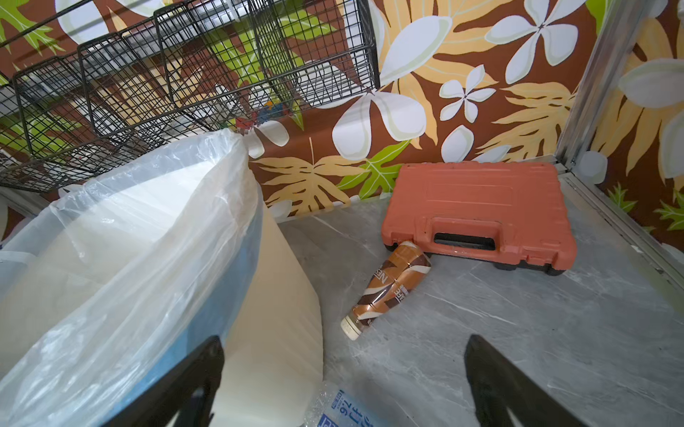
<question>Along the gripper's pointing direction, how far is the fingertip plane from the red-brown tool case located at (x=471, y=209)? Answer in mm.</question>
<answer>290 millimeters</answer>
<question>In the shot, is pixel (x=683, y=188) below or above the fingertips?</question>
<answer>Above</answer>
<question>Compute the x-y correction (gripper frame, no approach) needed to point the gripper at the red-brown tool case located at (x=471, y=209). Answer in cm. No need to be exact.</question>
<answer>Right: 22 centimeters / down: 9 centimeters</answer>
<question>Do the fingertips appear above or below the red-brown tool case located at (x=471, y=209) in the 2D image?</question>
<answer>Below</answer>
